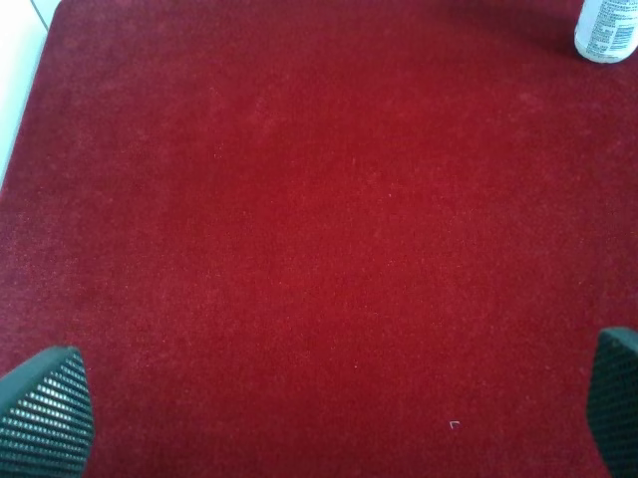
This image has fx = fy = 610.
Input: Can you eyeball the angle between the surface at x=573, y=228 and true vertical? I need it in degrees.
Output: About 90°
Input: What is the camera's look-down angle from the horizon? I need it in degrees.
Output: About 57°
